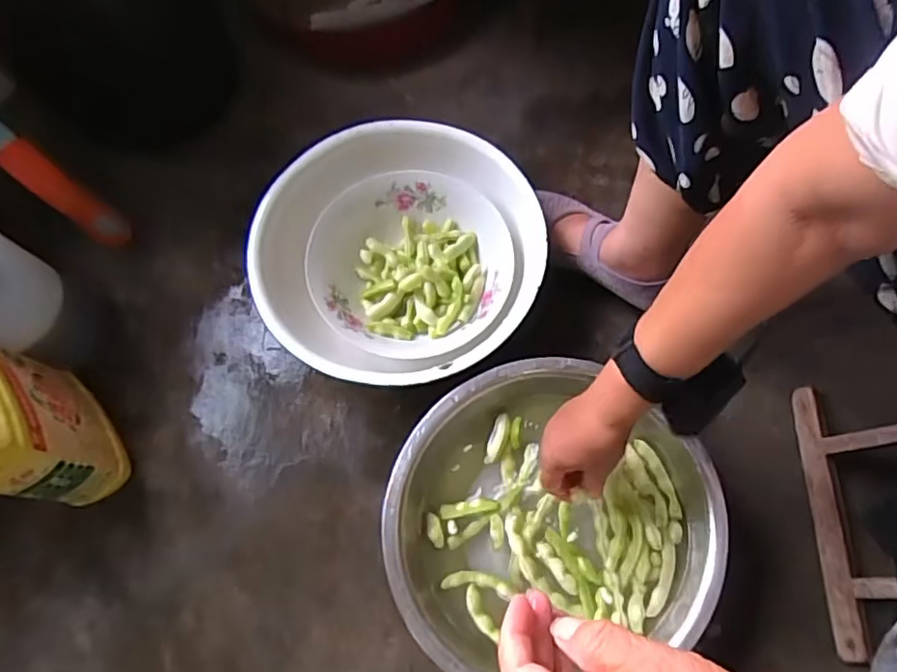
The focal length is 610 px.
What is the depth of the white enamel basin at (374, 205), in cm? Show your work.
Edge pixels: (247, 252), (547, 252)
Actual span ≈ 32.7 cm
Span in the image = 547 - 247 = 300 px
Depth = focal length · actual span / span in the image = 610 · 32.7 / 300 = 66.5 cm
